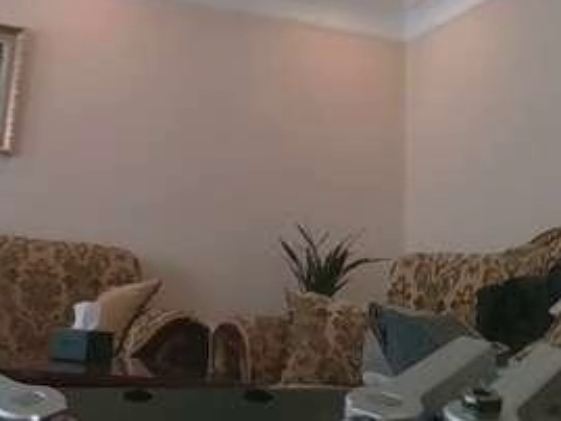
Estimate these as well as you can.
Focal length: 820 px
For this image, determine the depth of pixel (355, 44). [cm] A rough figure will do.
465
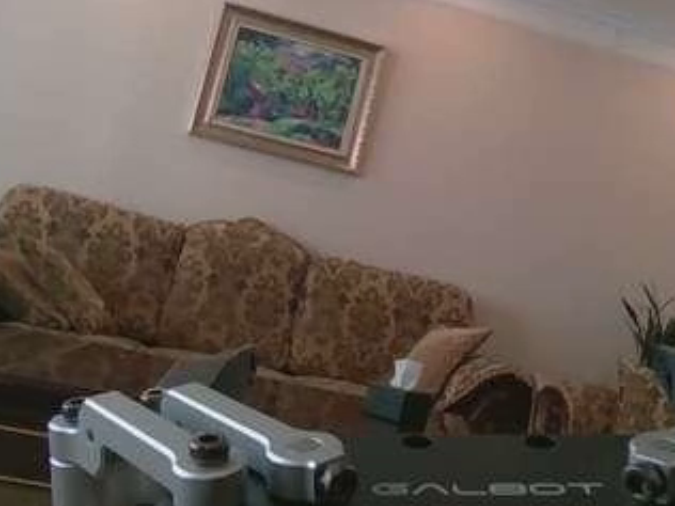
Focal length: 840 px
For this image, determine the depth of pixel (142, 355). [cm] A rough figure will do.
239
